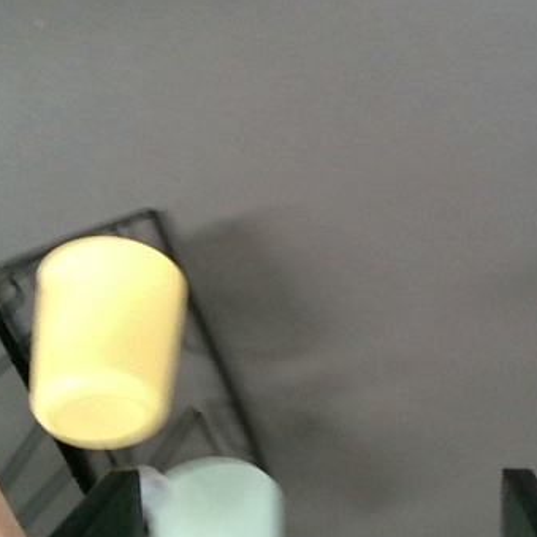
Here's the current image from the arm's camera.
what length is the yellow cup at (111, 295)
105mm
